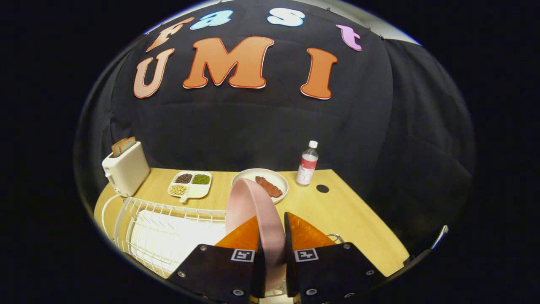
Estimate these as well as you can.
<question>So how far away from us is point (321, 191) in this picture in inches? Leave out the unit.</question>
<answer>18.8</answer>
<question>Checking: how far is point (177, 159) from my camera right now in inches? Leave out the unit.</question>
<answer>21.2</answer>
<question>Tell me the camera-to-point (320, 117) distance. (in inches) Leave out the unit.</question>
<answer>22.0</answer>
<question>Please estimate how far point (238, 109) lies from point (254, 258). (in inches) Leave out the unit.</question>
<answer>20.6</answer>
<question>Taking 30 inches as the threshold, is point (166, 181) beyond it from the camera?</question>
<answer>no</answer>
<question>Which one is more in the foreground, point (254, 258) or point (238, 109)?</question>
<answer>point (254, 258)</answer>
